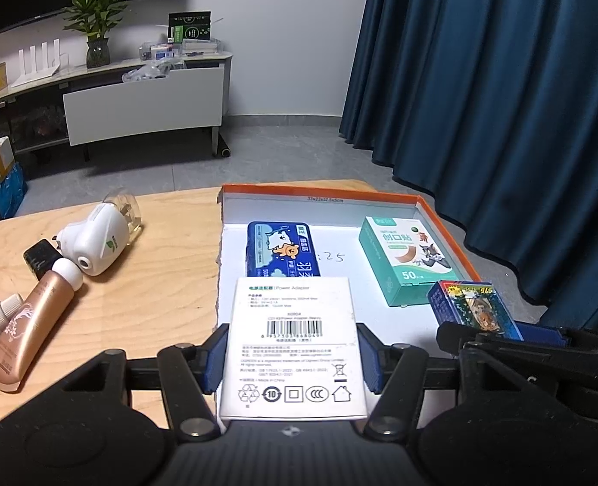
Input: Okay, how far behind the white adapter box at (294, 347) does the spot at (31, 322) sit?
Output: Behind the white adapter box at (294, 347), at a greater camera distance, sits the spot at (31, 322), by 5 cm.
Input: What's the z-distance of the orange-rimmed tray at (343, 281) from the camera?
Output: By my estimate, the orange-rimmed tray at (343, 281) is 16 cm from the camera.
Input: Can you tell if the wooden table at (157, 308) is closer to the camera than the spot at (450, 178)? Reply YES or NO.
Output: YES
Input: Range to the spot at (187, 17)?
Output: Looking through the camera, the spot at (187, 17) is about 113 cm away.
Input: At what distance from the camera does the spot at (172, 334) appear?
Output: The photo places the spot at (172, 334) at a depth of 23 cm.
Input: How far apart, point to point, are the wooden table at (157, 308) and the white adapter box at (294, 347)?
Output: Between the wooden table at (157, 308) and the white adapter box at (294, 347), the distance is 17 cm.
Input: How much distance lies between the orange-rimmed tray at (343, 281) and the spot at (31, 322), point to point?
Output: As the crow flies, the orange-rimmed tray at (343, 281) to the spot at (31, 322) is 24 cm.
